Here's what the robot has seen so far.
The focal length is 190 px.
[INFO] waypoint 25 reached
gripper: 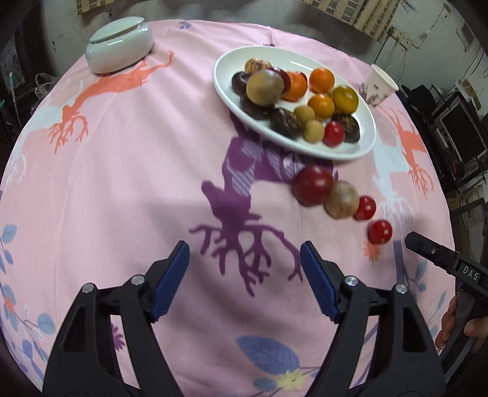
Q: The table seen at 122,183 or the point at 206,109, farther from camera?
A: The point at 206,109.
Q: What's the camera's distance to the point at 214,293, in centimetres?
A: 14.1 centimetres.
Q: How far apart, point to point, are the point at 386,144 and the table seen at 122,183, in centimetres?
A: 40.4 centimetres.
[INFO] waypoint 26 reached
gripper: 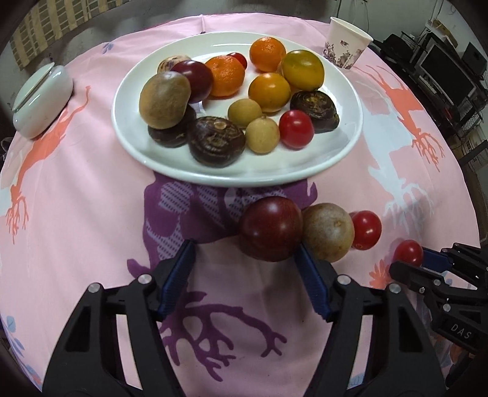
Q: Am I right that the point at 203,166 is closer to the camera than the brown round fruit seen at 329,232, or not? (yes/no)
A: No.
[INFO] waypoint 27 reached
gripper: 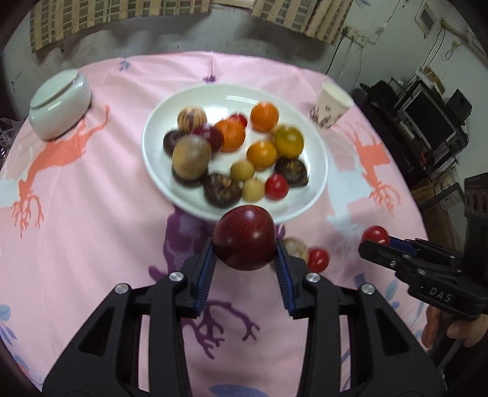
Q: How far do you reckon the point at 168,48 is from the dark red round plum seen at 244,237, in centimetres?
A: 97.7 centimetres.
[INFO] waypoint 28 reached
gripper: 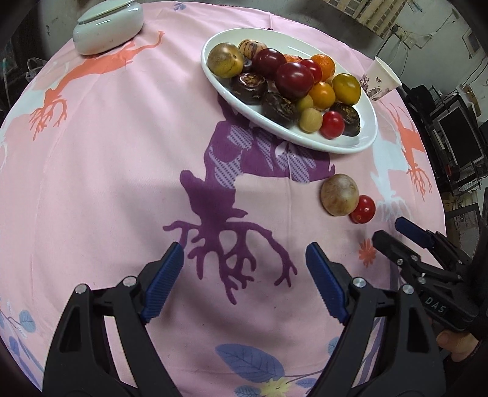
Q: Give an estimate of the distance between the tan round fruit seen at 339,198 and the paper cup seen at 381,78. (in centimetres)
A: 27.6 centimetres.
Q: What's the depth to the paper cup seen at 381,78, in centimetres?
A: 22.0 centimetres.
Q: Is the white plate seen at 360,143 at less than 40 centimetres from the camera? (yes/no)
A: Yes.
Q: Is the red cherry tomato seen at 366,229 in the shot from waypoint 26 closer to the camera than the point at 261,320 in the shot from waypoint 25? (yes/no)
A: Yes.
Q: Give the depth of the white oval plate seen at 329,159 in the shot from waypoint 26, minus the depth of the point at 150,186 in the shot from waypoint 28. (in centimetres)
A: -2.4 centimetres.
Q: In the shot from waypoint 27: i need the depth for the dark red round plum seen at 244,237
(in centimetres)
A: 10.0 centimetres.
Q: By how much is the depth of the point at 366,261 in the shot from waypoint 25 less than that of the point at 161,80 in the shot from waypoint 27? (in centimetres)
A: 11.7 centimetres.
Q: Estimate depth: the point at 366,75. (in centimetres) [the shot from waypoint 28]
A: 25.1 centimetres.
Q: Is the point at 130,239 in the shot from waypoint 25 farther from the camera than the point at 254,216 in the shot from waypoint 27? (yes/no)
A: Yes.
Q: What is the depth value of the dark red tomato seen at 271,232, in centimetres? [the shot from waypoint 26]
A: 9.7 centimetres.
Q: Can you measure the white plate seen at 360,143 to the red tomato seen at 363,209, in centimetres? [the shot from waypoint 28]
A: 8.0 centimetres.
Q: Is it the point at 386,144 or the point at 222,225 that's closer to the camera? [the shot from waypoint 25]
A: The point at 222,225.
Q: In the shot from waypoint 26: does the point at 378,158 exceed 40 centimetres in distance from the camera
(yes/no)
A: No.
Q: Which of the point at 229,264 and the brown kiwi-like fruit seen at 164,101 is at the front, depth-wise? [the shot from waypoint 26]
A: The brown kiwi-like fruit seen at 164,101.
